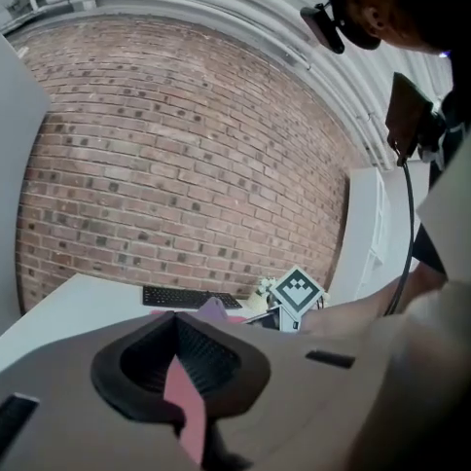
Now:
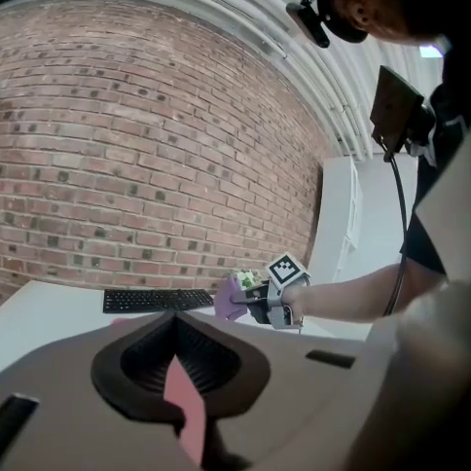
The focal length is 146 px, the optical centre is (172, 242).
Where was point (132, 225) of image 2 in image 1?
[171, 231]
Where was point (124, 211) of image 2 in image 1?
[164, 219]
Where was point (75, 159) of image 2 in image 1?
[124, 172]
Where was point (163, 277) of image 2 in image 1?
[194, 279]
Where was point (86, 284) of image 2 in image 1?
[126, 280]
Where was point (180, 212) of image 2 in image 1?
[213, 222]
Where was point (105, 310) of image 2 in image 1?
[144, 303]
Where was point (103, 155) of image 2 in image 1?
[148, 170]
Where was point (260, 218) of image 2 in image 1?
[286, 229]
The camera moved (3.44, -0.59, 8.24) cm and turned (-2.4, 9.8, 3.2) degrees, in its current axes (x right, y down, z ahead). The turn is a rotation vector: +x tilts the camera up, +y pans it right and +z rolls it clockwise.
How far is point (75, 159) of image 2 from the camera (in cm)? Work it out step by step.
In image 1: (124, 172)
Lens distortion: too large to triangulate
Estimated depth ≈ 41.5 cm
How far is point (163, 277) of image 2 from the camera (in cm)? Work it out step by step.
In image 1: (194, 279)
Lens distortion: small
Corrected for the turn = (194, 279) rotated by (2.4, -9.8, -3.2) degrees = (171, 272)
Parallax in x = 171 - 163 = 8 px, too small to triangulate
Estimated depth ≈ 61.9 cm
